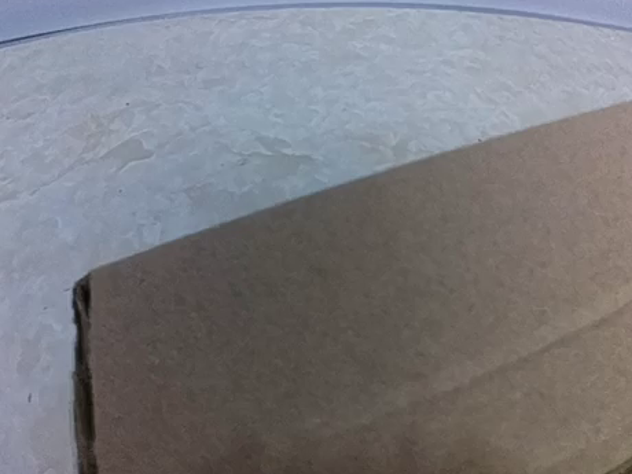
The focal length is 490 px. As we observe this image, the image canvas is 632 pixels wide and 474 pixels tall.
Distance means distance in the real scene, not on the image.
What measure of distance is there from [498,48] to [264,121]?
27.3cm

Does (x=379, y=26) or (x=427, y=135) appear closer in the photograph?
(x=427, y=135)

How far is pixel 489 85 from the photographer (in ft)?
1.395

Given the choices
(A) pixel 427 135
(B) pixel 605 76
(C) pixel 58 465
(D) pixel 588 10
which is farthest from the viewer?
(D) pixel 588 10

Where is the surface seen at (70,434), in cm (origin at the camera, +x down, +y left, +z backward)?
(10.9, 14.0, -23.5)

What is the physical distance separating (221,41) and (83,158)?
17.7 centimetres

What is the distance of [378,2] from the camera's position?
1.703ft

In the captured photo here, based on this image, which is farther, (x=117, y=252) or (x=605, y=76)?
(x=605, y=76)

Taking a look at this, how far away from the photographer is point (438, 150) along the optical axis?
1.219 ft

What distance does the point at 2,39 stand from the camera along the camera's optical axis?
1.487 ft

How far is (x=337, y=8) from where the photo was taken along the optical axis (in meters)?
0.480

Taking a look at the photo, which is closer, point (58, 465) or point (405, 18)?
point (58, 465)

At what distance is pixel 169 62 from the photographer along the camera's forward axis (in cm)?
41.3

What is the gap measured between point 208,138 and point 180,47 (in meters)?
0.131

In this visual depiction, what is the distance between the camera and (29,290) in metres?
0.281

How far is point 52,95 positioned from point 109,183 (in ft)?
0.442

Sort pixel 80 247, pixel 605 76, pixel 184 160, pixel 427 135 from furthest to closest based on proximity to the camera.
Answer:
pixel 605 76
pixel 427 135
pixel 184 160
pixel 80 247

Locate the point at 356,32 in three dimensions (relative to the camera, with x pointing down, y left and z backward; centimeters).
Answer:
(-20.5, -3.8, -45.6)

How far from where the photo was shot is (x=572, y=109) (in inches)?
16.60

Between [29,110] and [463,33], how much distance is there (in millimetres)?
439

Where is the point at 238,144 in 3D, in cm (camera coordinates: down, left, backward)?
(-6.9, 5.9, -35.9)

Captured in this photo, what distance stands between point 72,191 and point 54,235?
3.8cm

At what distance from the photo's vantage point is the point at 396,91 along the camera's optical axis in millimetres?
408
